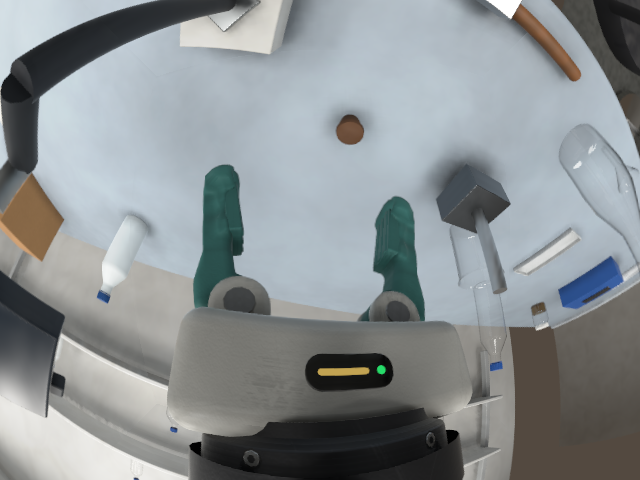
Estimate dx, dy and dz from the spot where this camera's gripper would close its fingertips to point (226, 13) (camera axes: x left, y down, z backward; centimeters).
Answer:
(8.7, -19.6, -2.7)

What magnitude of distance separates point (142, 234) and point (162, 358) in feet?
3.700

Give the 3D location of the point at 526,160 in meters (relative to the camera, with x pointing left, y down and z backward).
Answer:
(-0.364, -0.140, -0.300)

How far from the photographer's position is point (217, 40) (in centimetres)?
17.5

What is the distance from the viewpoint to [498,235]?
47.8cm

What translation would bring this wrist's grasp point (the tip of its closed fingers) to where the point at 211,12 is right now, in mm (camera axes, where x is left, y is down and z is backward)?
(84, -161, 2)

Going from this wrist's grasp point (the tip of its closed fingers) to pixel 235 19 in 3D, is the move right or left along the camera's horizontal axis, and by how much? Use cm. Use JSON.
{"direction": "left", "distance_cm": 7.8}

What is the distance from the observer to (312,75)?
0.856 feet

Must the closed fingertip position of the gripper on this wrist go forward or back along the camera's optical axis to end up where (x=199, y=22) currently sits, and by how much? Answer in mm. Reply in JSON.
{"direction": "forward", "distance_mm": 34}

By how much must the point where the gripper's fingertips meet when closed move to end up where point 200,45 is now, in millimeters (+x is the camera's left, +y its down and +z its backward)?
(125, -186, -57)

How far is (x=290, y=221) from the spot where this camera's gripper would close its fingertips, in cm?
40.6

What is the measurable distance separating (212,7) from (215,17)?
0.054 metres

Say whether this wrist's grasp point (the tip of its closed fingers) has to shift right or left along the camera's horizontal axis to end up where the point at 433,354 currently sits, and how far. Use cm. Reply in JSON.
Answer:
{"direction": "right", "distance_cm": 3.2}

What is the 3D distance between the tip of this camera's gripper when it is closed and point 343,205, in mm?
349

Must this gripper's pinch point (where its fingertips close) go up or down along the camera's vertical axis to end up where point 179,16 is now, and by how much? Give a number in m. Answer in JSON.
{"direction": "up", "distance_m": 0.120}

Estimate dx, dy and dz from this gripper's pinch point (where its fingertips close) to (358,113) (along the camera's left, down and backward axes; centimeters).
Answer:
(-5.7, -15.3, -18.1)

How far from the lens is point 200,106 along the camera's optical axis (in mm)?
301

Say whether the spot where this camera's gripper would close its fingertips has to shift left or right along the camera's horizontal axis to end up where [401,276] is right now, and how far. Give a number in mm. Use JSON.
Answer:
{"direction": "right", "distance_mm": 35}

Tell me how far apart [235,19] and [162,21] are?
11.6 cm

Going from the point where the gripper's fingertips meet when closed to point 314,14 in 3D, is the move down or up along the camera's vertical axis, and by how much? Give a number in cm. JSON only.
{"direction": "up", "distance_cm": 23.5}
